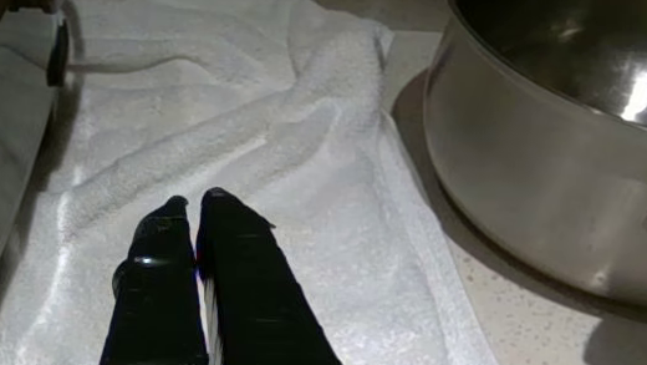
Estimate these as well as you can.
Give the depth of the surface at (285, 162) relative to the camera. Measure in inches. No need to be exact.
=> 19 inches
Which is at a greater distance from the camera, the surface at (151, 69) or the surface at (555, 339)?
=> the surface at (151, 69)
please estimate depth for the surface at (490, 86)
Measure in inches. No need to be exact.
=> 16 inches
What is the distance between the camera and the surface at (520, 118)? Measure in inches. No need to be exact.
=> 16 inches
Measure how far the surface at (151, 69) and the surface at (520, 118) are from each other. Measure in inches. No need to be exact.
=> 10 inches
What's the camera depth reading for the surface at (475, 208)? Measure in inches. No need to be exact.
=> 17 inches
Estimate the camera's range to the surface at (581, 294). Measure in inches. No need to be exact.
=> 18 inches
